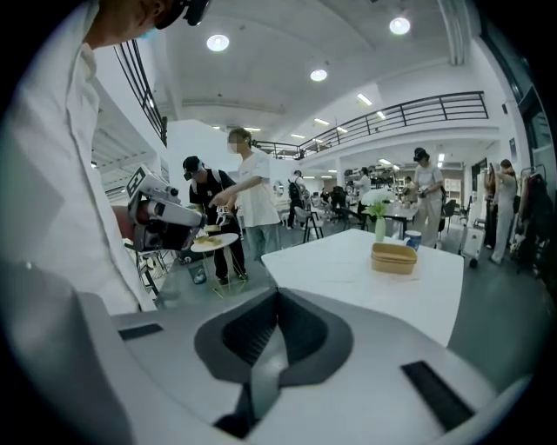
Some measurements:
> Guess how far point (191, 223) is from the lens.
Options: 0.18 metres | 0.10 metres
0.18 metres
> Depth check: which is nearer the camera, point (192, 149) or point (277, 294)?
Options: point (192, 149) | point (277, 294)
point (277, 294)
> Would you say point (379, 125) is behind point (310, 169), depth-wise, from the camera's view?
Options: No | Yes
No
